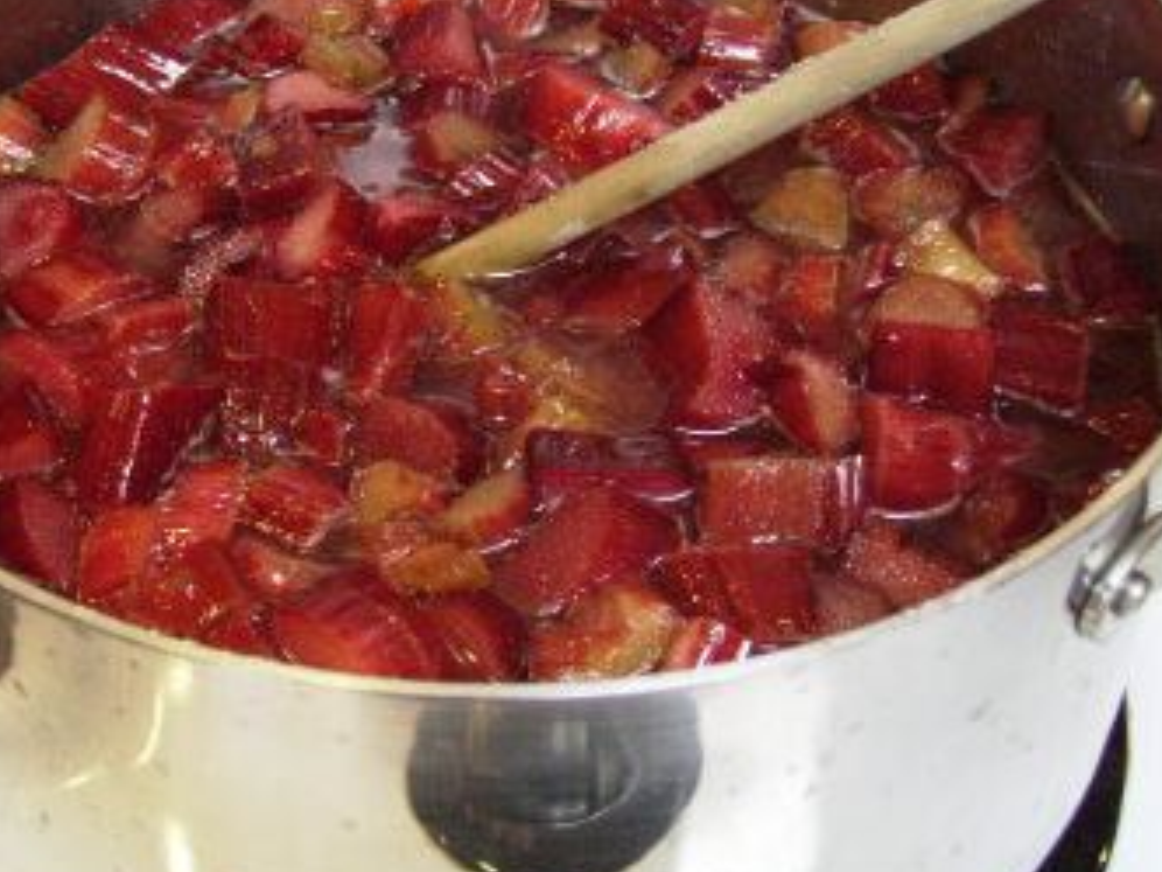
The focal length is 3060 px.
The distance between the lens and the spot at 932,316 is 65 centimeters.
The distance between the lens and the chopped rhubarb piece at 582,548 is 58 centimeters.
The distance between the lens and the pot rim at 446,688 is 46 centimeters.
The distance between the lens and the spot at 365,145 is 71 centimeters.
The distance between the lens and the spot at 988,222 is 68 centimeters.
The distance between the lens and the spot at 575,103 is 70 centimeters.
